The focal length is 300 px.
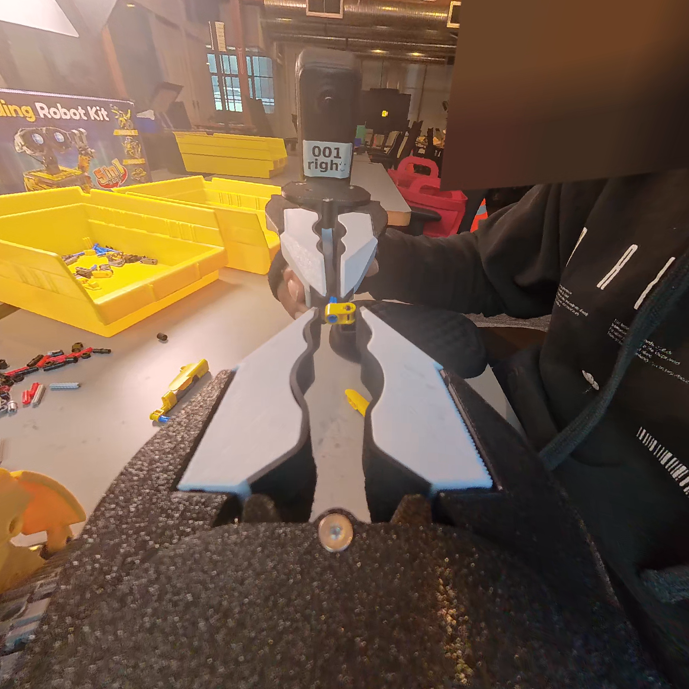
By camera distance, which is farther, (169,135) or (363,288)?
(169,135)

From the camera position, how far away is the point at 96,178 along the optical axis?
0.541 metres

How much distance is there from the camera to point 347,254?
0.569ft

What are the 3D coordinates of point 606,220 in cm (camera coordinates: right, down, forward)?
(20.6, -9.7, 23.4)

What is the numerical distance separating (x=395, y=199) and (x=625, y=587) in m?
0.821

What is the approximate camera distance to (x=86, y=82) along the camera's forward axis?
0.512 metres

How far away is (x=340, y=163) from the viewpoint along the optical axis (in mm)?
249

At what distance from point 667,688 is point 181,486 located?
252mm

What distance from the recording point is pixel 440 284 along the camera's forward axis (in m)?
0.368

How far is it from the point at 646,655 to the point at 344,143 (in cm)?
36.5

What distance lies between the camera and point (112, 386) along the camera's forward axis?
0.285 meters

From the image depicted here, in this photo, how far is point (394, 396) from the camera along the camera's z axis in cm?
8.6

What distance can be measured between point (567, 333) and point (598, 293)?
4.4cm

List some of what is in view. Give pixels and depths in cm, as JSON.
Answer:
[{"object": "small yellow connector", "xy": [339, 313], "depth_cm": 14.3}, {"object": "black hoodie", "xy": [566, 294], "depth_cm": 26.2}, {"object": "yellow sub-assembly", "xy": [182, 387], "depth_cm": 27.3}, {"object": "grey table", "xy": [218, 333], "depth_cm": 36.5}]

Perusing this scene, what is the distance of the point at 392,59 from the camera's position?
192.79 inches

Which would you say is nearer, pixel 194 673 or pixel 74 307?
pixel 194 673

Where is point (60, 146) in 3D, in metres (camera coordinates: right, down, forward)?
(-0.462, -0.323, 0.485)

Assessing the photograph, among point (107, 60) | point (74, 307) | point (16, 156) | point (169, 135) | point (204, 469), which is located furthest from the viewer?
point (169, 135)
